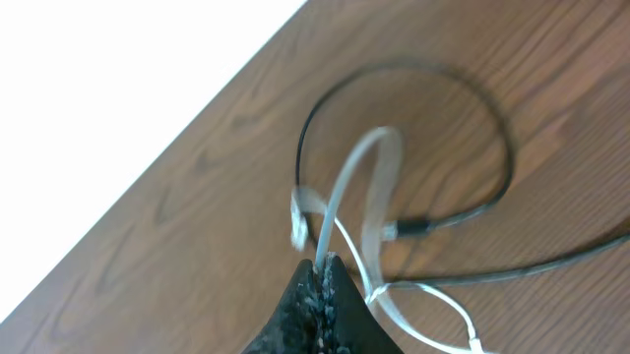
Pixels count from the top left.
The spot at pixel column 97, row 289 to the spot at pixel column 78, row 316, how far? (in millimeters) about 47 mm
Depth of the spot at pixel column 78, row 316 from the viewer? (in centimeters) about 44.4 cm
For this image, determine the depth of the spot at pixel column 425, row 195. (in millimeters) about 285 mm
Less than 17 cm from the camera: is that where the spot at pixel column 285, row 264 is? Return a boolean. false
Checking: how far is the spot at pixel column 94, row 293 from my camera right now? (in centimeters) about 44.2 cm
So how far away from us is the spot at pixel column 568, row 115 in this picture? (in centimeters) about 25.4 cm
